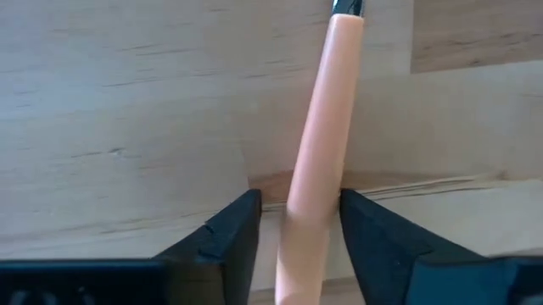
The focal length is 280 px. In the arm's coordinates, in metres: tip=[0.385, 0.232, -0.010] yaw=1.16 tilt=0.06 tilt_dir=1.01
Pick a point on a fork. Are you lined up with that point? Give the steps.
Fork: pixel (322, 145)
Spot straight below the gripper: (303, 200)
Error right in the picture ~ 0.003 m
Error up in the picture ~ 0.028 m
Picture right, in the arm's axes = (cos(yaw), sin(yaw)) = (cos(1.16), sin(1.16)) = (0.399, 0.917)
Picture up, in the arm's axes = (-sin(yaw), cos(yaw)) = (-0.917, 0.399)
Move = error right * picture right + error up * picture up = 0.003 * (0.399, 0.917) + 0.028 * (-0.917, 0.399) = (-0.024, 0.014) m
Target = tip + move = (0.385, 0.232) + (-0.024, 0.014) = (0.361, 0.246) m
Length of the move = sqrt((-0.024)**2 + 0.014**2) = 0.028 m
Lined up (within 0.02 m)? 0.028 >= 0.02, so no
